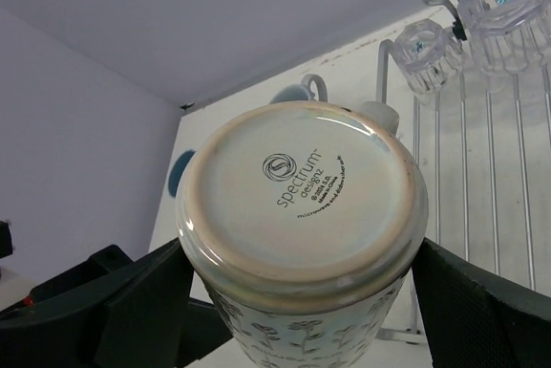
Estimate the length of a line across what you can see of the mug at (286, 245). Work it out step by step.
True span ≈ 8.0 cm
Edge pixels: (207, 292), (417, 169)
Span in the image = √((417 - 207)² + (292 - 169)²) = 243 px
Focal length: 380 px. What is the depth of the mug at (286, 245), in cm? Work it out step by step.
Distance = focal length · true span / span in the image = 380 · 8.0 / 243 = 12.5 cm
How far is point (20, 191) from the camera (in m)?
0.649
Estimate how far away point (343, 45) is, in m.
0.583
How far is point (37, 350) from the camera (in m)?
0.062
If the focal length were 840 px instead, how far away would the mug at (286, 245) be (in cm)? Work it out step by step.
Distance = focal length · true span / span in the image = 840 · 8.0 / 243 = 27.7 cm
